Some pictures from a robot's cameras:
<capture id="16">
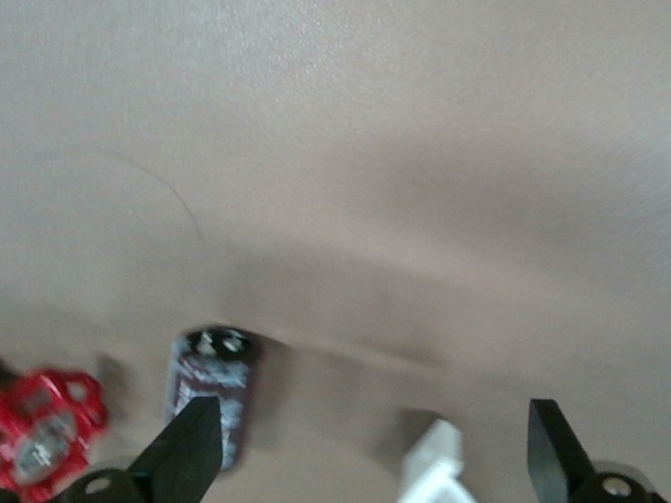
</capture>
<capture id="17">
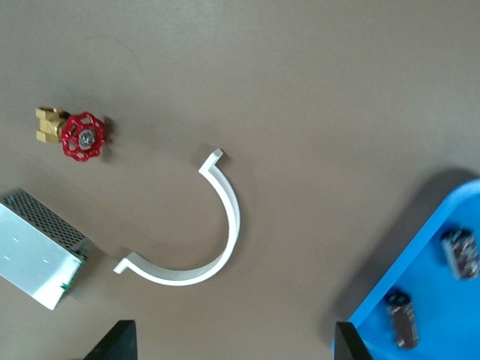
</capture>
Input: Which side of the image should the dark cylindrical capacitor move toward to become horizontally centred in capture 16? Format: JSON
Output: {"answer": "right"}
